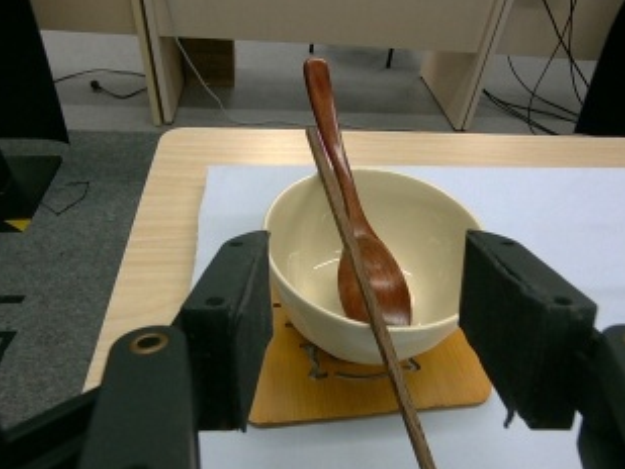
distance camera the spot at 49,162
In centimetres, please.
About 142.3 centimetres
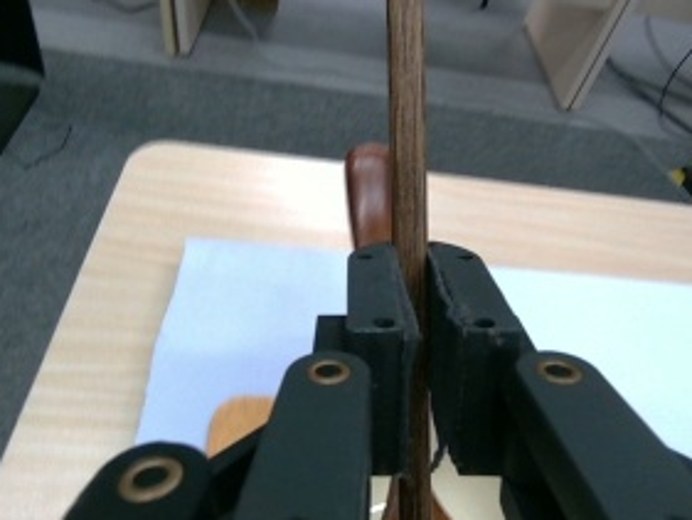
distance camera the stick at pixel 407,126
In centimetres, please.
About 10.7 centimetres
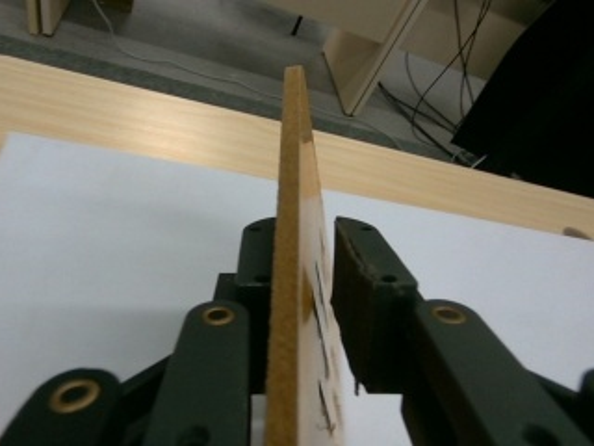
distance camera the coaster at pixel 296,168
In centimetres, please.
About 8.6 centimetres
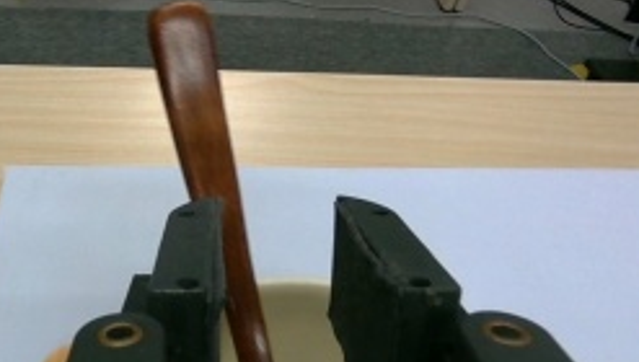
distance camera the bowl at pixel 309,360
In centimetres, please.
About 15.6 centimetres
